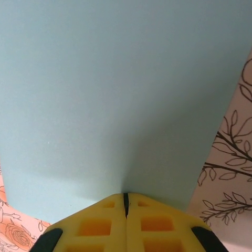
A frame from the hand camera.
- the sheet at x=112, y=94 depth (from camera): 74 mm
- depth at pixel x=82, y=123: 84 mm
- pixel x=105, y=164 depth from viewpoint: 88 mm
- point-to-point distance the sheet at x=112, y=94–pixel x=204, y=77: 31 mm
- measured distance pixel x=105, y=164 to pixel x=17, y=126: 48 mm
- sensor-to-pixel x=231, y=176 distance: 72 mm
- line length pixel x=231, y=176 to pixel x=41, y=87: 81 mm
- pixel x=82, y=123 distance from pixel x=95, y=35: 34 mm
